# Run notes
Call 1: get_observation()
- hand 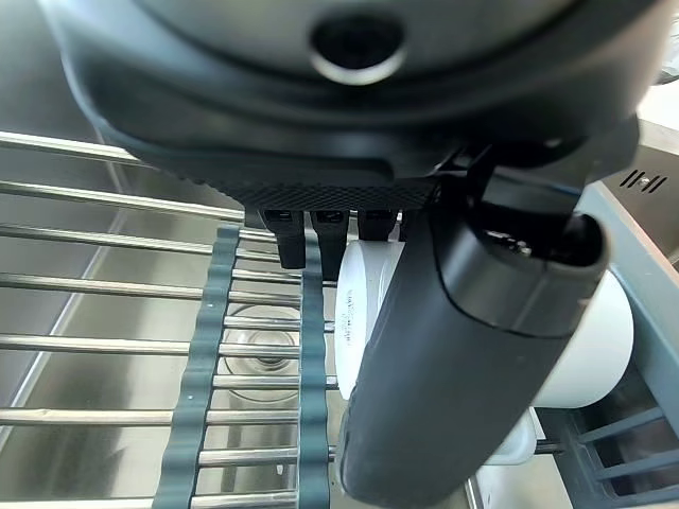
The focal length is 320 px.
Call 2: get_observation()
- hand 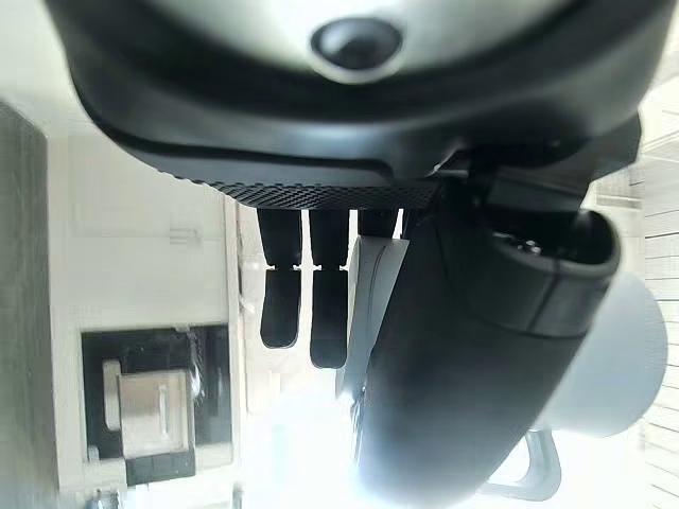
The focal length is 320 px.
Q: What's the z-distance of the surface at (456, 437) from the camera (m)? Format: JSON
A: {"value_m": 0.072}
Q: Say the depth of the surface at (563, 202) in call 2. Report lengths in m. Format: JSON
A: {"value_m": 0.058}
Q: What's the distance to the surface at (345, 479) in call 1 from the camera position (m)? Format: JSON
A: {"value_m": 0.096}
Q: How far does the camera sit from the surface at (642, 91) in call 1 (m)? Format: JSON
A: {"value_m": 0.049}
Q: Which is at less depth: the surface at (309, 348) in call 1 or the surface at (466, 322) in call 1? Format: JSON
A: {"value": "surface at (466, 322) in call 1"}
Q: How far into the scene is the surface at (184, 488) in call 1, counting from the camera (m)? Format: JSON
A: {"value_m": 0.132}
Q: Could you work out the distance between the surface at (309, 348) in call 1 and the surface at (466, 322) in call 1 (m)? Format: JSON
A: {"value_m": 0.132}
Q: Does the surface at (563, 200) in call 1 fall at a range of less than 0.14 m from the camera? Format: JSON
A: {"value": true}
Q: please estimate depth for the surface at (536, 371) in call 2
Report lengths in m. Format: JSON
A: {"value_m": 0.062}
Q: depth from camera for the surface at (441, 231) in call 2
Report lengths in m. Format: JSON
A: {"value_m": 0.062}
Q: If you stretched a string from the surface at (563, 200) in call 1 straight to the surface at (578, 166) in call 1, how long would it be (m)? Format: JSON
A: {"value_m": 0.006}
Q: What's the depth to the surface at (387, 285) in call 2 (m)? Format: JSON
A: {"value_m": 0.121}
